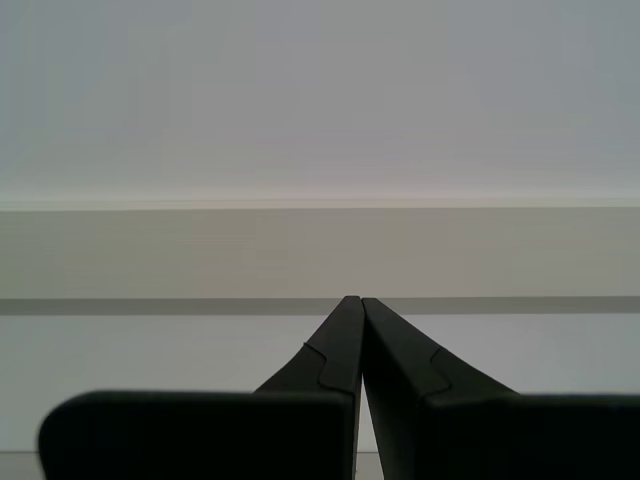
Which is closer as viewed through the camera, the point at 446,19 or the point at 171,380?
the point at 446,19

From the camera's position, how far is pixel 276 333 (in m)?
0.417

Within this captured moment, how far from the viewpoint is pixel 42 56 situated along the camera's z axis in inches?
13.85

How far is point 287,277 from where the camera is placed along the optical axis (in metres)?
0.396

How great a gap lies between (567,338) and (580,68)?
0.279 m

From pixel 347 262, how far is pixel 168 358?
224mm

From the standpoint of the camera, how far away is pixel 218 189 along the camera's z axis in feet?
1.253

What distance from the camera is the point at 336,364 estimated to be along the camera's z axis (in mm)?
64

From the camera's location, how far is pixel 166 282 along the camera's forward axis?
401 mm

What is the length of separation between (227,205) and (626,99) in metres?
0.374

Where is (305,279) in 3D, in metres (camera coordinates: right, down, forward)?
(-0.014, 0.042, 0.397)

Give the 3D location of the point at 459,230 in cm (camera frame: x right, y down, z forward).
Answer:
(13.4, -0.7, 37.6)

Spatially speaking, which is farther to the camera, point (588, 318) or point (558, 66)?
point (588, 318)

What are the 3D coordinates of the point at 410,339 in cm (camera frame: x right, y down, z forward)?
(1.7, 1.9, 7.5)

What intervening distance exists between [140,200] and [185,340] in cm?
15.5

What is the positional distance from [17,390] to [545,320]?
0.609 m

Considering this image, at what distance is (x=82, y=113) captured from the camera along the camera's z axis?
0.365 metres

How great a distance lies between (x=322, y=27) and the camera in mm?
336

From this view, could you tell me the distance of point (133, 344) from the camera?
1.401ft

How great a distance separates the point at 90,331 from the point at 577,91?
0.538 m
